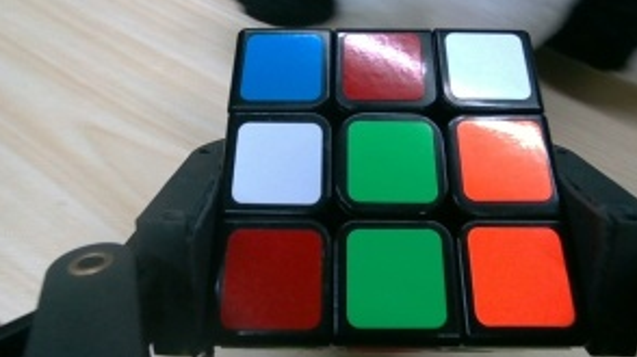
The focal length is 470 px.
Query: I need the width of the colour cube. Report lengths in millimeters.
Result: 52 millimeters
